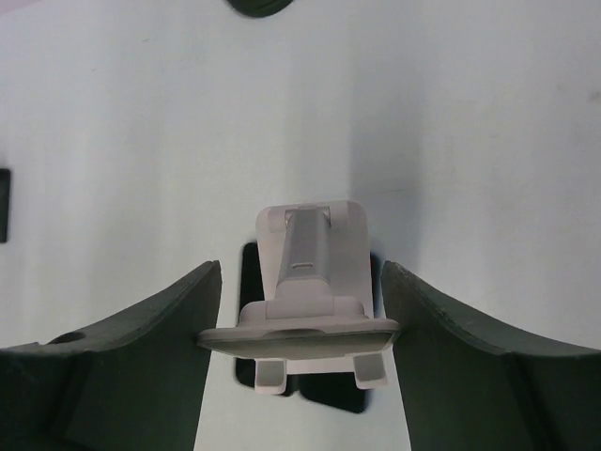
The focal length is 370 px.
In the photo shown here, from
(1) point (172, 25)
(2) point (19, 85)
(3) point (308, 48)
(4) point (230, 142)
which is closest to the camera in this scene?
(3) point (308, 48)

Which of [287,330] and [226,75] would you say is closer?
[287,330]

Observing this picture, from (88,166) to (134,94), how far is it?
0.384 feet

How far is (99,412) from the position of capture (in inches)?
2.47

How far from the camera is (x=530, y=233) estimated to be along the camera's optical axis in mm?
288

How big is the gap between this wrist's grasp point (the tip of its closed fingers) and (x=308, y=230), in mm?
35

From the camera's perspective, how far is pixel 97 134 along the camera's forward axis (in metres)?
0.48

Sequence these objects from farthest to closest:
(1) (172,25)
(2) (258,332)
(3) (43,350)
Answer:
(1) (172,25), (2) (258,332), (3) (43,350)

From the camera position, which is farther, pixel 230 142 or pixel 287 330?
pixel 230 142

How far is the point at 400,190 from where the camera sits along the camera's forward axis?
0.33 meters

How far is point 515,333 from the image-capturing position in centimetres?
7.9

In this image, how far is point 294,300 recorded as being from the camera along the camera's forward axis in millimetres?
131

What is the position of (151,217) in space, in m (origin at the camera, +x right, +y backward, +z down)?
(-0.184, -0.440, -0.013)

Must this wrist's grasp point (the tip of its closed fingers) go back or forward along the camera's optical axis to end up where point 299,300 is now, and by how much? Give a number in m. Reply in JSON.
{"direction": "back", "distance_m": 0.019}

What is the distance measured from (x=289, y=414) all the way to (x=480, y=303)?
20.9cm

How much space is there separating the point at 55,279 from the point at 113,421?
0.53 meters

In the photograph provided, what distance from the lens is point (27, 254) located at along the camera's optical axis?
526mm

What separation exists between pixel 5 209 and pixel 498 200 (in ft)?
2.15

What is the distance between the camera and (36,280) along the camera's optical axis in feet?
1.70

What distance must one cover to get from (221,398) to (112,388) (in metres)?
0.37

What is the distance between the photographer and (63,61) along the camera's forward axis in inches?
20.34

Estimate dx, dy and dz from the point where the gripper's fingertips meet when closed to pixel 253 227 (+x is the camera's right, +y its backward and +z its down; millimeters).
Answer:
(-53, -236, -17)

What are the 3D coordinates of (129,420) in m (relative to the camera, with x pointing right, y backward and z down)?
(-0.035, -0.072, 0.038)

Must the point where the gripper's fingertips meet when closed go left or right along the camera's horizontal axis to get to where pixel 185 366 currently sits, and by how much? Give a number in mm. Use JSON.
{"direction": "left", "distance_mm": 32}

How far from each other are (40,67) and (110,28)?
0.14 m

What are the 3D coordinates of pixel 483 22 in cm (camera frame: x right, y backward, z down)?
(15.2, -30.8, -17.5)

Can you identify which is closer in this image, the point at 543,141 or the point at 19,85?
the point at 543,141
